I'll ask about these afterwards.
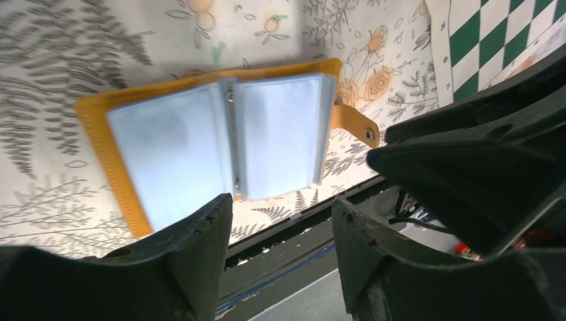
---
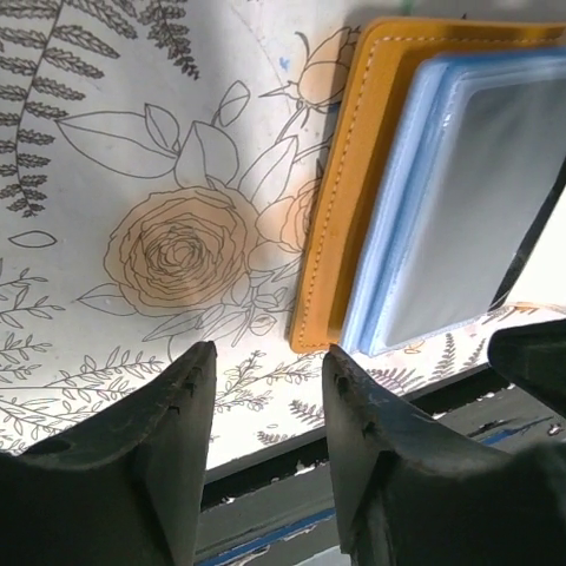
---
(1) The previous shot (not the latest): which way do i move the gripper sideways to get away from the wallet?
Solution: right
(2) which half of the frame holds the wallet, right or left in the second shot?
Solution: right
